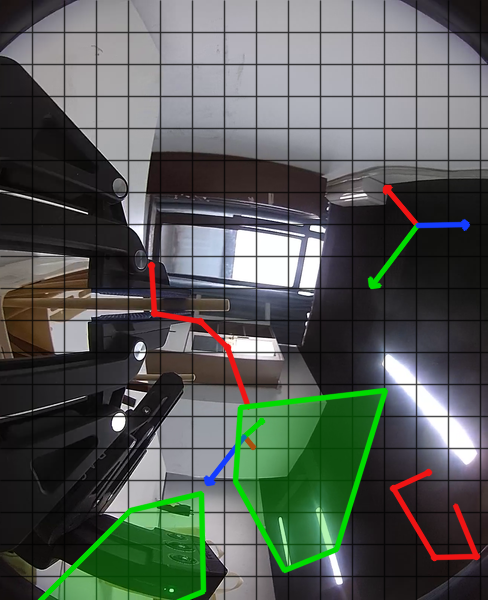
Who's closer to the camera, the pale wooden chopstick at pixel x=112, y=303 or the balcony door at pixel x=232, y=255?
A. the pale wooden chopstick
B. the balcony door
A

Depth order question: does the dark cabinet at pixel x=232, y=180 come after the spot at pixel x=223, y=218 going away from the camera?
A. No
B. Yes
A

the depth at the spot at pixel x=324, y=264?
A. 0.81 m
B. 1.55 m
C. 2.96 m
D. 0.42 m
C

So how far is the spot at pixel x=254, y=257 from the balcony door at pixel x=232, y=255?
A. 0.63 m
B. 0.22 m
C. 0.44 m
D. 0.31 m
D

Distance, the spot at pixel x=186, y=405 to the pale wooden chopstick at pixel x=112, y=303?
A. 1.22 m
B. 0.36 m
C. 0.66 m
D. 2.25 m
D

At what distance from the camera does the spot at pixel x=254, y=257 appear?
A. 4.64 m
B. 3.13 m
B

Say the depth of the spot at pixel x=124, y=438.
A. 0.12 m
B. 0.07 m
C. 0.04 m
A

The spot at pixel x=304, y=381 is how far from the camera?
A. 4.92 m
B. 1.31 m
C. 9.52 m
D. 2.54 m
D

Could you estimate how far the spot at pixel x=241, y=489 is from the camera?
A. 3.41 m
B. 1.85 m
A

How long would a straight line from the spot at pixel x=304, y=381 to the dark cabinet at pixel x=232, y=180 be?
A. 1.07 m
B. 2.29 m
B

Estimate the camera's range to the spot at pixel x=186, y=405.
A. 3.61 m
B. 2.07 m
B

